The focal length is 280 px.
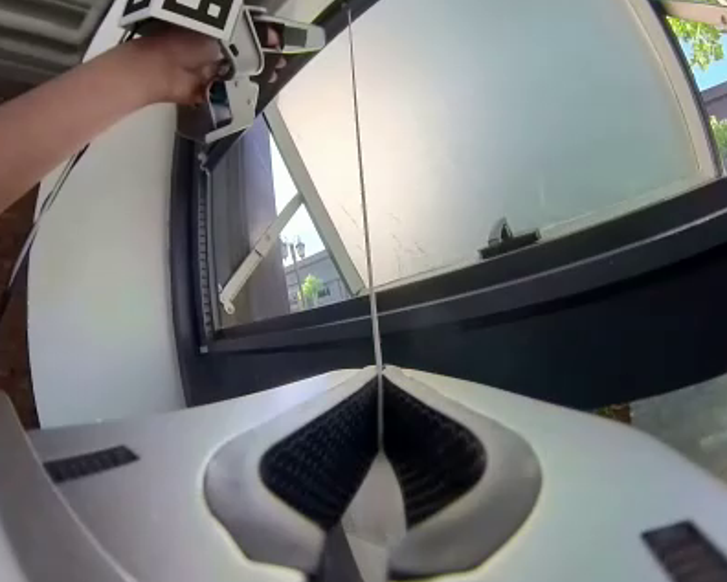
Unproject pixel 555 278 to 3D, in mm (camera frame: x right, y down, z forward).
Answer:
(98, -3, 125)

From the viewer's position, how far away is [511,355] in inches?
6.16

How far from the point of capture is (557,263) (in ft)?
0.448

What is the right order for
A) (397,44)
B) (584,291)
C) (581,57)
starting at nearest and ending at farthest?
1. (584,291)
2. (581,57)
3. (397,44)

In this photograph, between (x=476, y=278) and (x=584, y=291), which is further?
(x=476, y=278)

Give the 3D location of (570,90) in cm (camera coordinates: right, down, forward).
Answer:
(34.4, -31.6, 30.9)

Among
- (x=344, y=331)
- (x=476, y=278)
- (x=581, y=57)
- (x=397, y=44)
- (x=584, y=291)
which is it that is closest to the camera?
(x=584, y=291)

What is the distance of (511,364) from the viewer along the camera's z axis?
158 mm

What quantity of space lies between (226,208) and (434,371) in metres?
0.494

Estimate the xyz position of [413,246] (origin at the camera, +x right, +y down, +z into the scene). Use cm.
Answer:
(11.1, -9.5, 59.8)

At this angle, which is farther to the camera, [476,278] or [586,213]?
[586,213]

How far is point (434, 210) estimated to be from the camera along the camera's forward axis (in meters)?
0.534

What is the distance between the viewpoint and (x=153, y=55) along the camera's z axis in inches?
5.40

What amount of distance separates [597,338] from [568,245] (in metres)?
0.055

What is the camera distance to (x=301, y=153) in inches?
24.76

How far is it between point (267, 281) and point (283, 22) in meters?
0.465

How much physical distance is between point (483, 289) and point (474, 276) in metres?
0.022

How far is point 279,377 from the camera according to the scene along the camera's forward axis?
31.5 centimetres

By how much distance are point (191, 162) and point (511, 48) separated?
64.0cm

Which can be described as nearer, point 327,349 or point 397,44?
point 327,349

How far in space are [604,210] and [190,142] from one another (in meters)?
0.812

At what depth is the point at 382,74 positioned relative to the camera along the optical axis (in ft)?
1.461

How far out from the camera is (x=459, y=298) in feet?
0.529
